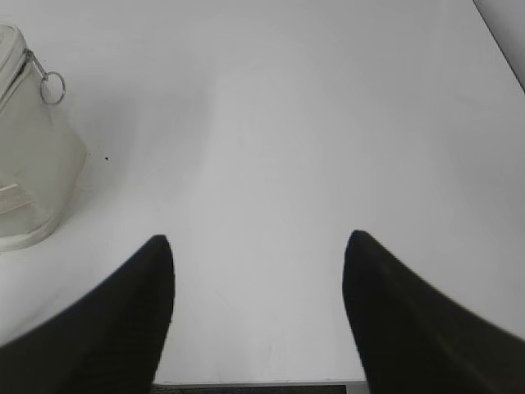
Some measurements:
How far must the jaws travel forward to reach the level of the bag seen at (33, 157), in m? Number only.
0.223

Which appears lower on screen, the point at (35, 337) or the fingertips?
The point at (35, 337).

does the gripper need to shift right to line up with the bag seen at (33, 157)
No.

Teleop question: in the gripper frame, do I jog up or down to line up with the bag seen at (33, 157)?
down

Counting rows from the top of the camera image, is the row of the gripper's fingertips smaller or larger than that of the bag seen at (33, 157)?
Larger.

